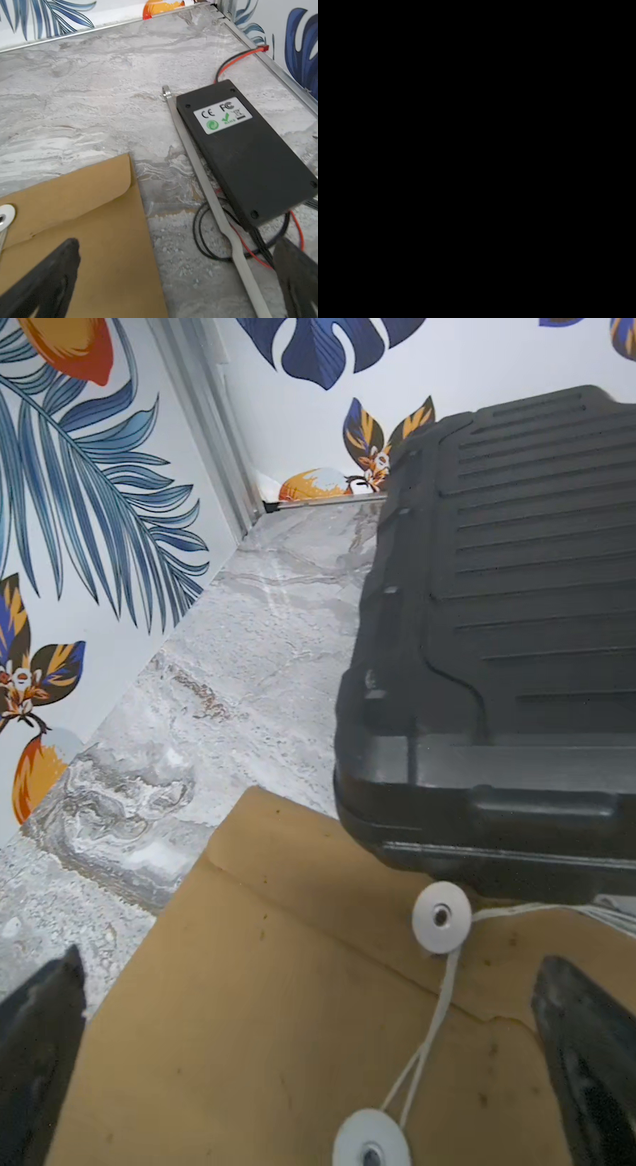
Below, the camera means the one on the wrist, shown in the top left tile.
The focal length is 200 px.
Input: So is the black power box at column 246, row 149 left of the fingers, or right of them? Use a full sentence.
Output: Measured against the claw, the black power box at column 246, row 149 lies right.
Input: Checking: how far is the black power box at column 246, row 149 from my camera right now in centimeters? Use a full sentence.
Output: The range from the camera to the black power box at column 246, row 149 is 18.4 cm.
